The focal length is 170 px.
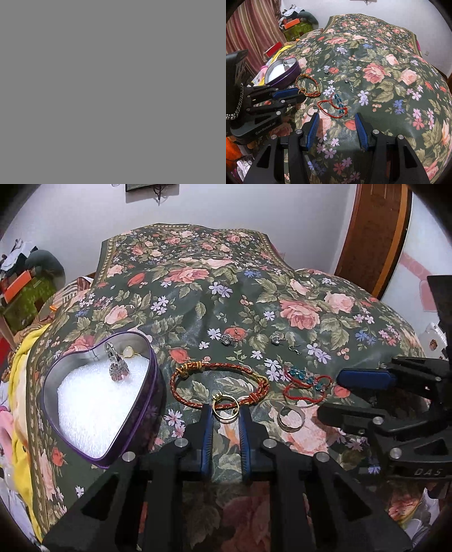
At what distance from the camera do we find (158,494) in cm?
4.7

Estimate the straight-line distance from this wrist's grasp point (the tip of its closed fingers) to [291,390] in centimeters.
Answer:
5.9

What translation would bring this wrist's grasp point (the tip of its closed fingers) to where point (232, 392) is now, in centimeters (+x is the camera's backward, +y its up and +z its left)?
(-0.4, 1.5, -0.4)

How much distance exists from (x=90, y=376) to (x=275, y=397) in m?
0.145

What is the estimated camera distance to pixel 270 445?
76 mm

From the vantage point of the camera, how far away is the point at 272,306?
20.4 cm

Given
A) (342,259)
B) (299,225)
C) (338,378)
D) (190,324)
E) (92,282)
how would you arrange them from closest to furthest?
(338,378) → (190,324) → (92,282) → (299,225) → (342,259)

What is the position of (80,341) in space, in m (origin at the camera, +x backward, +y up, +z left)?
(-0.143, 0.028, 0.166)

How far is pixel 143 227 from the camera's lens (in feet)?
1.636

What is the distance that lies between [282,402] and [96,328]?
0.698ft

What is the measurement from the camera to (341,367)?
0.489ft

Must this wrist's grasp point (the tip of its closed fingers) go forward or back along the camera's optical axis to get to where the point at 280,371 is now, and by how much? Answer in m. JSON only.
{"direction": "forward", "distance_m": 0.022}

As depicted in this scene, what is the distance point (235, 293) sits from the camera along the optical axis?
7.98 inches

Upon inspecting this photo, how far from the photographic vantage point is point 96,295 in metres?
0.202

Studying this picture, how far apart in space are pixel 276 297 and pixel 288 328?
0.058 meters

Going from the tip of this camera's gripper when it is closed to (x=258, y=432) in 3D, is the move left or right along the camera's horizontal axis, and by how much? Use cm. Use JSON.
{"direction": "right", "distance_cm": 1.8}

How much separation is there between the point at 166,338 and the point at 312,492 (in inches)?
6.53

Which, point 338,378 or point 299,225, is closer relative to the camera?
point 338,378

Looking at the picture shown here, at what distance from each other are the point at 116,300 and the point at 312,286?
0.295m

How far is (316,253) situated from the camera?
1.520 metres

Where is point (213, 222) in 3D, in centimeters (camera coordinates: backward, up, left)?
(-107.8, 120.6, 11.4)

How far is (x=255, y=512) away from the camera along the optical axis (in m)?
0.077

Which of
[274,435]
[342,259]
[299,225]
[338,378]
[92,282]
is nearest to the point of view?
[274,435]

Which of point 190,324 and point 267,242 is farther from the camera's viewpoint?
point 267,242

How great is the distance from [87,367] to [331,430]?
204 mm

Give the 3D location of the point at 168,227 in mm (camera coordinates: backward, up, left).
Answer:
(-560, 622, 264)

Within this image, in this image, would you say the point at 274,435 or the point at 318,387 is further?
the point at 318,387
